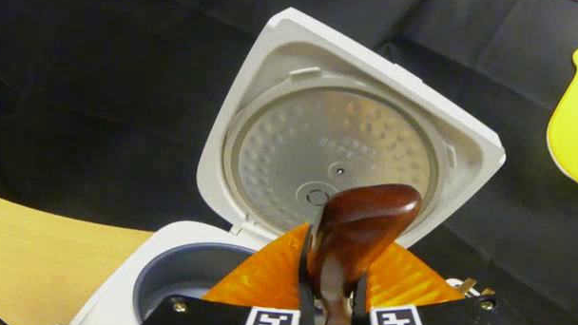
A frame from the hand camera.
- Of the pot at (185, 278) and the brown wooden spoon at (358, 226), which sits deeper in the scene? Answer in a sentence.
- Seen from the camera, of the pot at (185, 278) and the brown wooden spoon at (358, 226) the further one is the pot.
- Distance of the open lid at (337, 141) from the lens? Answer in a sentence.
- From the viewpoint of this photo, the open lid at (337, 141) is 25.1 cm away.
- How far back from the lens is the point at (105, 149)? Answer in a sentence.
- Measured from the camera, the point at (105, 149) is 81.9 cm away.
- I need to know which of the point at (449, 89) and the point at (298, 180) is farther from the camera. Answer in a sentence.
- Ranking the point at (449, 89) and the point at (298, 180) by depth, the farther comes out as the point at (449, 89).
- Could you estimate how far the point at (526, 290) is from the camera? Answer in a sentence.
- In this image, the depth of the point at (526, 290) is roughly 46.7 cm.
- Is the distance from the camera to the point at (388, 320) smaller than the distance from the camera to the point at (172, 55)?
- Yes
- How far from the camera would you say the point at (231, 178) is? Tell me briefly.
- The scene depth at the point at (231, 178) is 29.0 cm.
